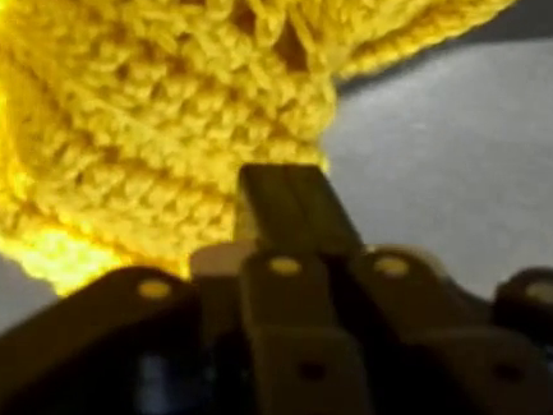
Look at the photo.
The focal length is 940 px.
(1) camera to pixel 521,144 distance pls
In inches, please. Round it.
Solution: 10 in from the camera.
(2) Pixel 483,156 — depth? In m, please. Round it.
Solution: Looks like 0.27 m.
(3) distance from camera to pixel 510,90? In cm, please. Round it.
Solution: I'd say 26 cm.
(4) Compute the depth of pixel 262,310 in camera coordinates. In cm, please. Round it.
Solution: Depth: 12 cm.
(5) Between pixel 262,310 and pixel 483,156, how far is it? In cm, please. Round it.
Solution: Approximately 16 cm.
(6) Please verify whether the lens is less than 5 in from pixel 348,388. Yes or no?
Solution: Yes
